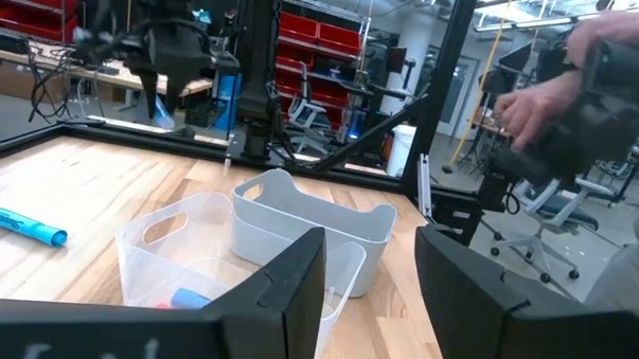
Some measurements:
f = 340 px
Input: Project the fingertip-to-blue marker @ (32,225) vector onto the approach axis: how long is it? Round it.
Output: Approximately 23 centimeters.
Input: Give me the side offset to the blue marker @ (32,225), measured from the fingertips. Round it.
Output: 34 centimeters left.
